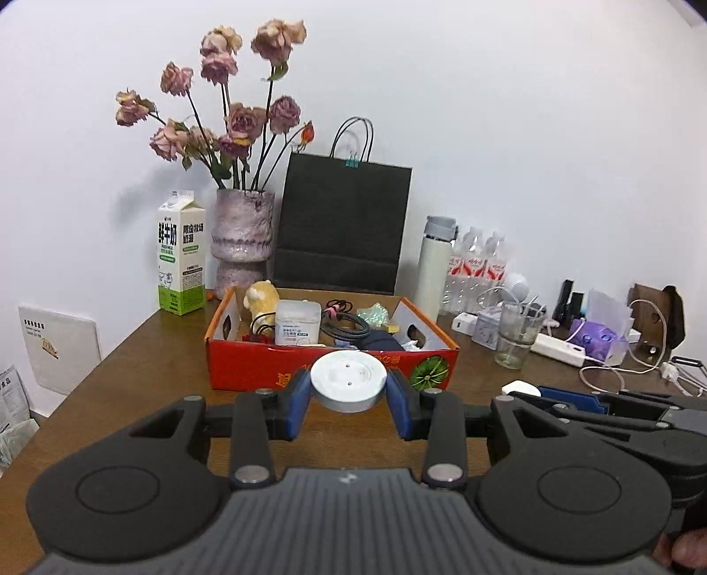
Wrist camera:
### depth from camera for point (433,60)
25.0 in.

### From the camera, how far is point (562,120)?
27.2 in.

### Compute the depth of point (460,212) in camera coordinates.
30.0 in.

